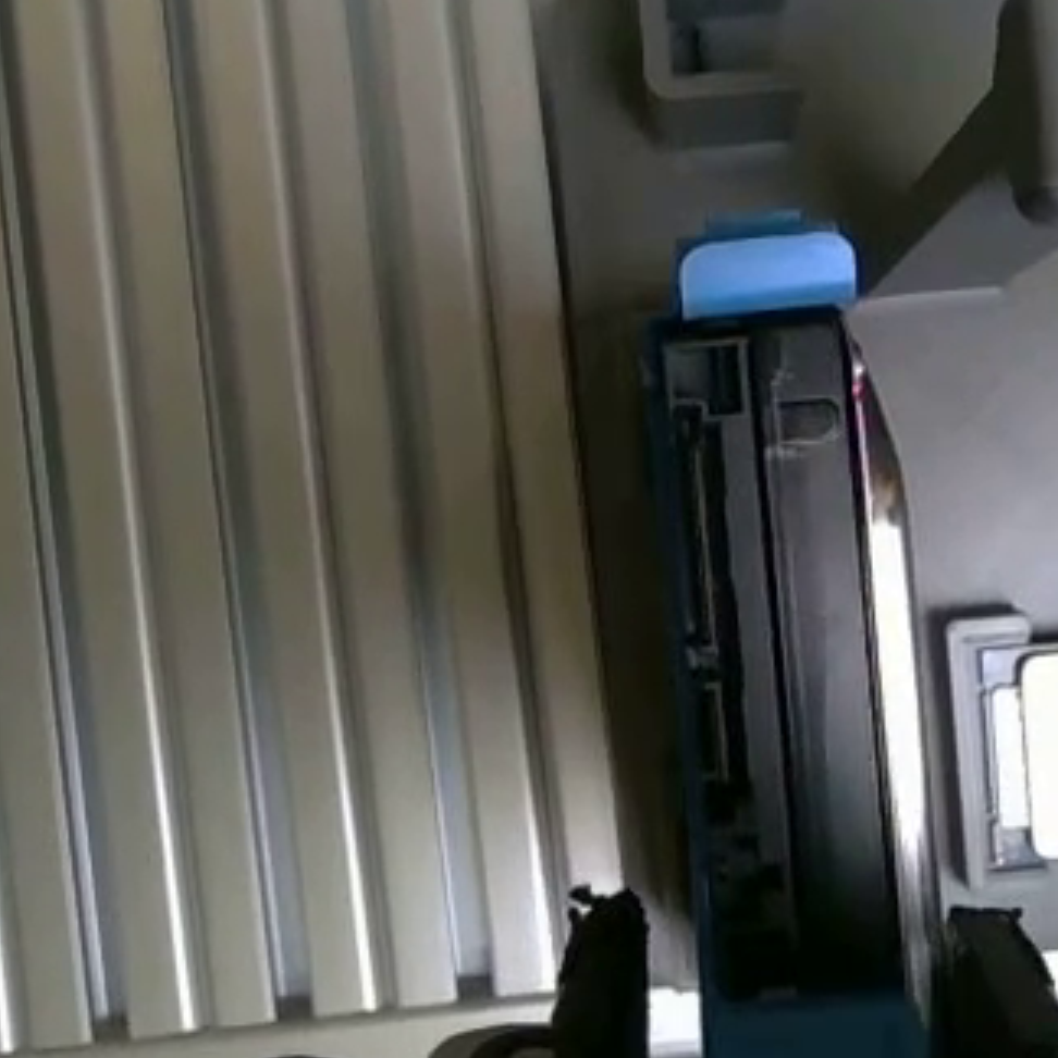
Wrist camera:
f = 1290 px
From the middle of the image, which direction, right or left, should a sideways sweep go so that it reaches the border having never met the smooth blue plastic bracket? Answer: left
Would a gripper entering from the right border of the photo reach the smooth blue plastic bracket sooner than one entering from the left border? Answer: yes
